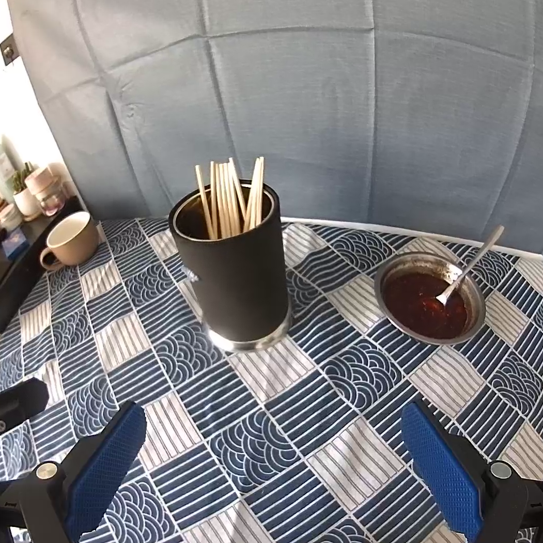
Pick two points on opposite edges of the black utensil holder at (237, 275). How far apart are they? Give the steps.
Actual span ≈ 9.7 cm
Opposite edges: (186, 273), (284, 263)
Span in the image = √((284 − 186)² + (273 − 263)²) = 99 px
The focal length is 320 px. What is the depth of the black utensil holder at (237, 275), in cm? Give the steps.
Distance = focal length × actual span ÷ span in the image = 320 × 9.7 ÷ 99 = 31.4 cm
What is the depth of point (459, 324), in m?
0.34
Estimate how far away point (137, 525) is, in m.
0.26
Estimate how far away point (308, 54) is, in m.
0.28
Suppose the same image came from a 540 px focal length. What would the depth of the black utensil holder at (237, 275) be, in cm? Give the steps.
Distance = focal length × actual span ÷ span in the image = 540 × 9.7 ÷ 99 = 52.9 cm
